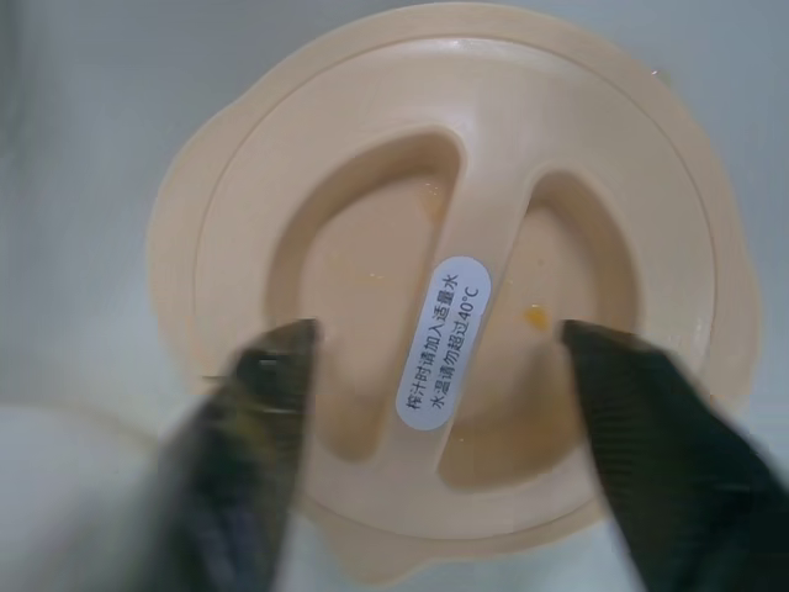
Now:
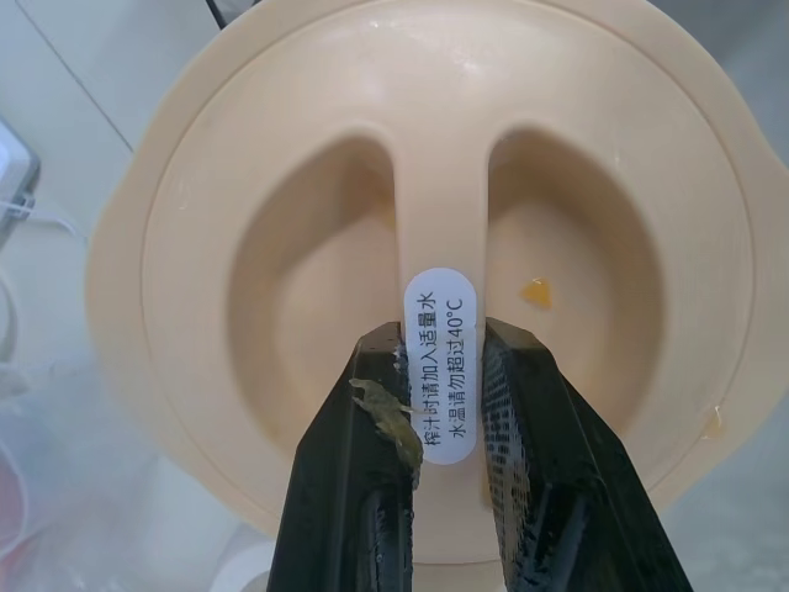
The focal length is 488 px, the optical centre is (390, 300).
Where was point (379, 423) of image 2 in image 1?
moved
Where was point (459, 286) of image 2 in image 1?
moved
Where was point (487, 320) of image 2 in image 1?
moved
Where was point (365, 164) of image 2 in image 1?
moved
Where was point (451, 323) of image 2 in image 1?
moved
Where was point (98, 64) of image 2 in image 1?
out of view
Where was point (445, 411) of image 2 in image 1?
moved
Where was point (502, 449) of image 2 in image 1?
on the gripper
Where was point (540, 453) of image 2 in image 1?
on the gripper
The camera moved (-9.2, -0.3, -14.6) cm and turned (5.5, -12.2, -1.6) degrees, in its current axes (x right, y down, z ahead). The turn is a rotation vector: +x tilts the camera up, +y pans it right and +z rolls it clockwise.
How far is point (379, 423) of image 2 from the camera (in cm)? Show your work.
Same point in image 1: it moved, so can't triangulate
Depth ≈ 6.8 cm
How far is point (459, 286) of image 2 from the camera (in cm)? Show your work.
Same point in image 1: it moved, so can't triangulate
Depth ≈ 8.7 cm
